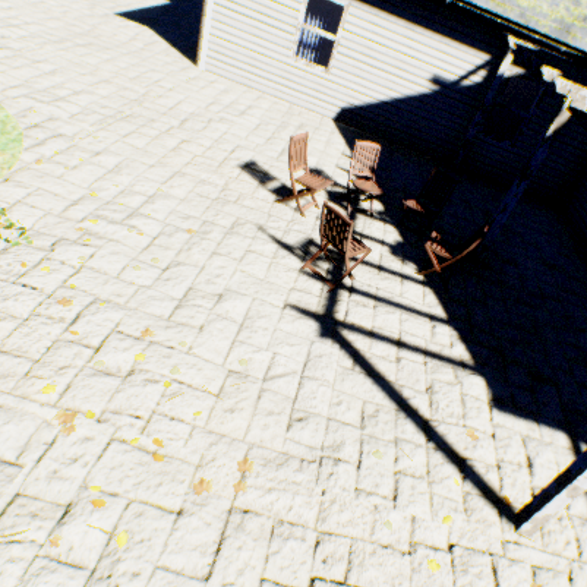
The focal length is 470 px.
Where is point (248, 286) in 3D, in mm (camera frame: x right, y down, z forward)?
(-541, -91, 6088)

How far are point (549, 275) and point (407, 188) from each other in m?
3.45

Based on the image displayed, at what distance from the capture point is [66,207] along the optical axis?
21.0 feet

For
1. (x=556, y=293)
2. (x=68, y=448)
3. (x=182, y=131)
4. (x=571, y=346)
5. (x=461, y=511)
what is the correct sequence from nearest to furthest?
(x=68, y=448) → (x=461, y=511) → (x=571, y=346) → (x=556, y=293) → (x=182, y=131)

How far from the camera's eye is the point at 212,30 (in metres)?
11.4

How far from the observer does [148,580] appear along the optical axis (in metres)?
3.40

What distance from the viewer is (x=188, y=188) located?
24.8ft

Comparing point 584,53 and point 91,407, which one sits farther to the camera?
point 584,53

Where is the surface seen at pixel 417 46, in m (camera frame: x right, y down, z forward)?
(2.92, -5.73, 10.56)

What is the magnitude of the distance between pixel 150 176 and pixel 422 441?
5559 millimetres

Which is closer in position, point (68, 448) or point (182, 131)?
point (68, 448)

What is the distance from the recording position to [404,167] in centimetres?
1085

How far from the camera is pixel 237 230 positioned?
7.00 meters

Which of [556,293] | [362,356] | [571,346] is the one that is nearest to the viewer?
[362,356]

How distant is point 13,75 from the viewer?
8.90m

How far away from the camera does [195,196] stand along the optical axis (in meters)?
7.40

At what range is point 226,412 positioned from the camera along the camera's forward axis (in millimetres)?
4582

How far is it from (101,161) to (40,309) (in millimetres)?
3272

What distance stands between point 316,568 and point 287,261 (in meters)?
4.03

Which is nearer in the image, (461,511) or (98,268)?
(461,511)

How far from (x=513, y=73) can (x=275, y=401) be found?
991 cm

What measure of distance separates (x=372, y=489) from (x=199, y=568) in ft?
5.30

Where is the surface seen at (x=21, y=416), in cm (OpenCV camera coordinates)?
(-217, 100, 412)
